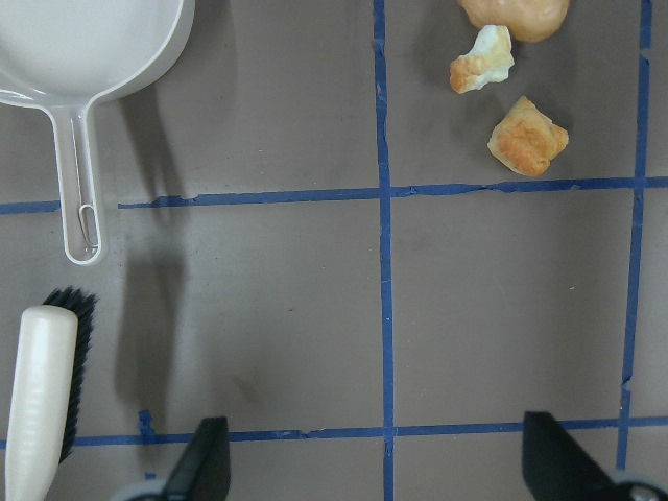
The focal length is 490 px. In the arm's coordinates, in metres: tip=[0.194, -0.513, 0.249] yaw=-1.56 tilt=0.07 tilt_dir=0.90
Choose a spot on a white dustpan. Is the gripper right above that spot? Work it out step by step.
White dustpan: at (73, 56)
Spot straight below the gripper: (368, 297)
Error right in the picture ≈ -0.242 m
Error up in the picture ≈ 0.210 m
Picture right, in the arm's axes = (cos(yaw), sin(yaw)) = (cos(-1.56), sin(-1.56)) = (0.011, -1.000)
Picture up, in the arm's axes = (-sin(yaw), cos(yaw)) = (1.000, 0.011)
Move = error right × picture right + error up × picture up = -0.242 × (0.011, -1.000) + 0.210 × (1.000, 0.011) = (0.207, 0.244) m
Goal = tip + move = (0.194, -0.513) + (0.207, 0.244) = (0.401, -0.269) m
Length of the move = √(0.207² + 0.244²) = 0.320 m
Lined up (within 0.02 m)? 0.320 ≥ 0.02, so no
